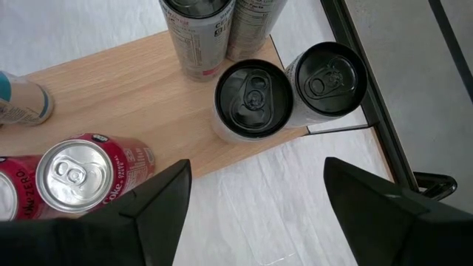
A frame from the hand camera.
To get to the silver can at (26,104), must the black-topped can at (253,100) move right or left in the picture?
a: left b: right
Answer:
a
Is the black-topped can at (253,100) farther from the camera than the silver can at (26,104)? Pick farther if so, closer if not.
a: farther b: closer
Answer:
b
what vertical direction in the picture gets the gripper away from the black-topped can at (253,100), down or up?
a: down b: up
Answer:
a
